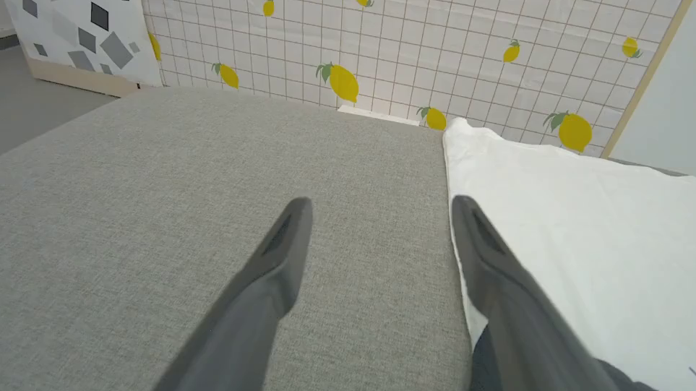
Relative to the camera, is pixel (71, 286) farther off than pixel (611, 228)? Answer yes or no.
no
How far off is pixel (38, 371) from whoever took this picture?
173 millimetres from the camera.
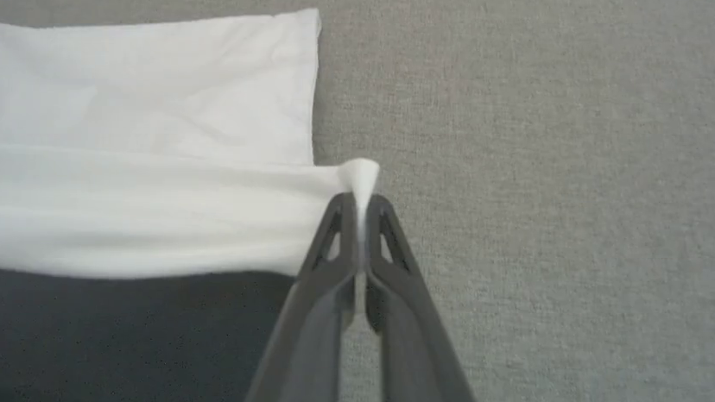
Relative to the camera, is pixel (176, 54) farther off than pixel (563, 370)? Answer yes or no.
yes
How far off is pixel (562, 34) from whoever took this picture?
230 millimetres from the camera.
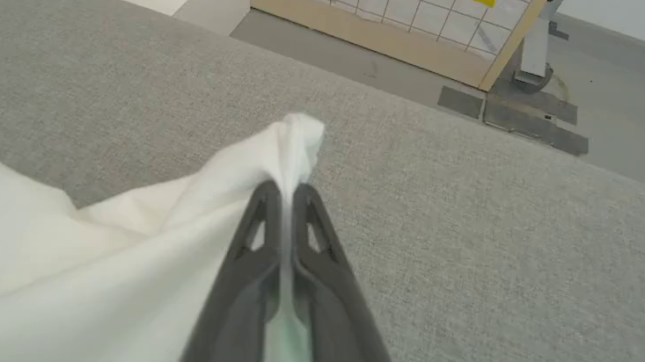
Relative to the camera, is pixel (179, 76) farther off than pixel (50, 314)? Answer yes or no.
yes
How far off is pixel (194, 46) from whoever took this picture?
258 millimetres from the camera.
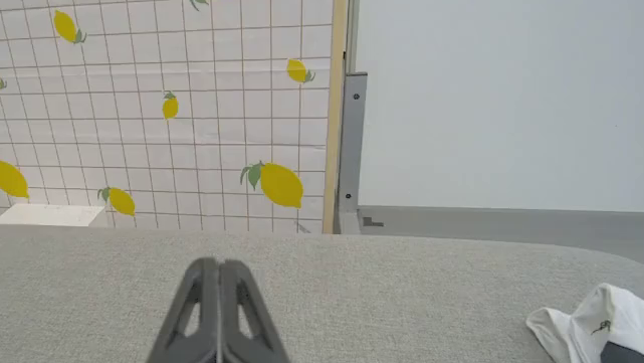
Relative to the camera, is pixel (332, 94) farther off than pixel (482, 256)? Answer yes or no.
yes
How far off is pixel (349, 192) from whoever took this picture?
1073 millimetres from the camera.
